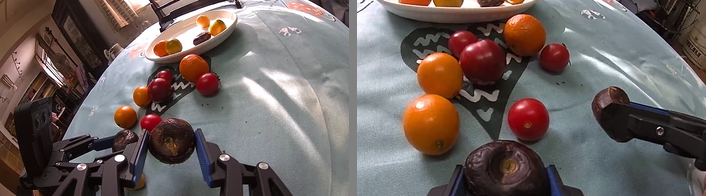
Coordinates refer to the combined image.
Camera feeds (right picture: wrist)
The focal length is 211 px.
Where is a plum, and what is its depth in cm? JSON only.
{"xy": [482, 61], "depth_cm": 16.2}
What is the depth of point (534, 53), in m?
0.21
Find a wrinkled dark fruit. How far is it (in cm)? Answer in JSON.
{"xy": [505, 181], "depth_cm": 10.4}
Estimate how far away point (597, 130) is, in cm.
17.6
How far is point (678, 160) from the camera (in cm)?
16.3
